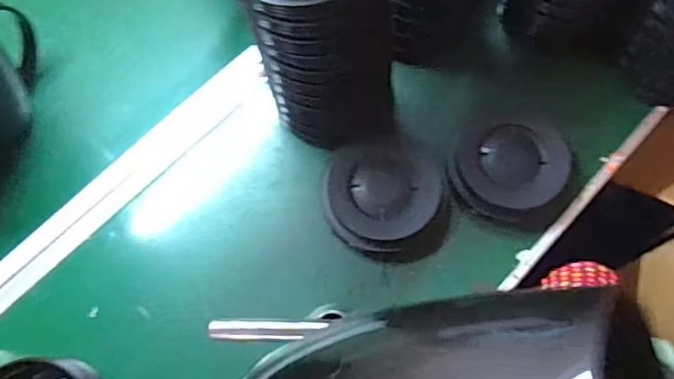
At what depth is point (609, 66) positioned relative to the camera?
0.592 meters

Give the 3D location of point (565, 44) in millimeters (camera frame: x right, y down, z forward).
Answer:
(245, -156, 608)

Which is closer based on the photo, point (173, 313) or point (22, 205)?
point (173, 313)

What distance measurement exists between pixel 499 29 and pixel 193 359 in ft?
1.560

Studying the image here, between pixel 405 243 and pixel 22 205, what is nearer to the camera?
pixel 405 243

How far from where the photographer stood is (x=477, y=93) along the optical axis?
23.63 inches

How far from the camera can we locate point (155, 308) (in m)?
0.543

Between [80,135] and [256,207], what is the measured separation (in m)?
0.219

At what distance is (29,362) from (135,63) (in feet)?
1.082

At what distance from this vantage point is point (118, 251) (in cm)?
55.8

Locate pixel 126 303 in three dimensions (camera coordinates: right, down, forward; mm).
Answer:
(-202, 110, 544)

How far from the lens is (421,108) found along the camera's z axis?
0.591 meters

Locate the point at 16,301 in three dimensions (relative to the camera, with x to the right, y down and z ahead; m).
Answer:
(-0.308, 0.108, 0.545)

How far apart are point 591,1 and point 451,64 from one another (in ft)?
0.495

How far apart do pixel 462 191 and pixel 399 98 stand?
4.79 inches

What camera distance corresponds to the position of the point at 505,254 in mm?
543

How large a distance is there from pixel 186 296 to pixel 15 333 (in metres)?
0.161

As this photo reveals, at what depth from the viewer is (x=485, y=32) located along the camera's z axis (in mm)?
626

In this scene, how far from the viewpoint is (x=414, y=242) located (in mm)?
547

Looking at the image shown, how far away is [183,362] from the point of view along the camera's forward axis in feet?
1.718
